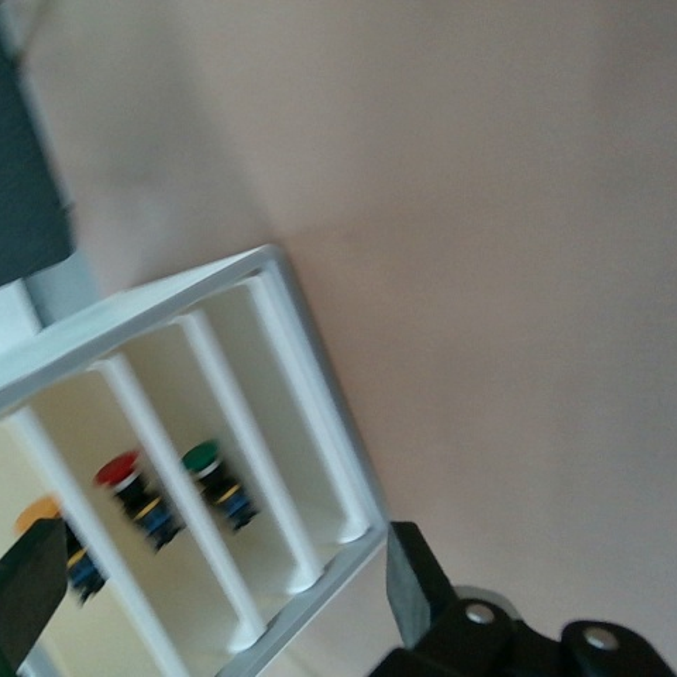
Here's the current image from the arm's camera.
| the white divider at (x=113, y=367) horizontal side vs hand | Left. |
| end effector to the white divider at (x=113, y=367) axial | 19.7 centimeters. |
| Hand cam up/down from the tool axis for the white divider at (x=113, y=367) | Up. |
